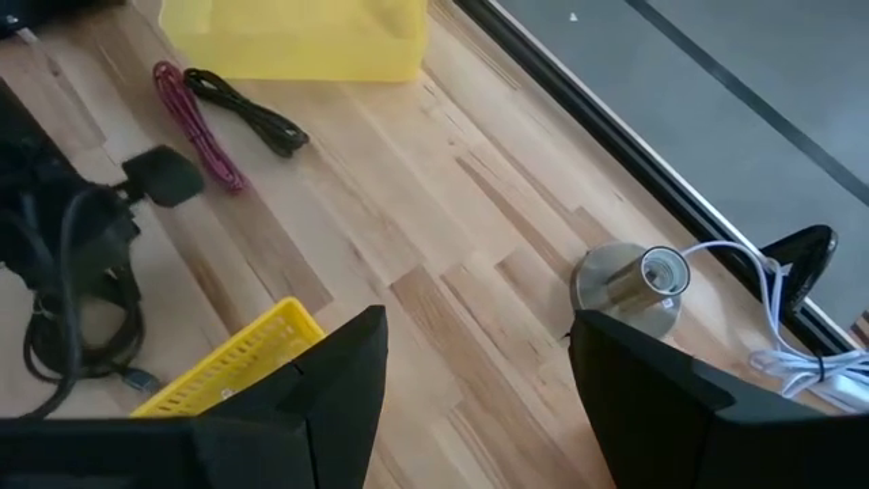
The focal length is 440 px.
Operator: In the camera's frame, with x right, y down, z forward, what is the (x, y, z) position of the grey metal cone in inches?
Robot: (6.2, 1.0, 14.3)
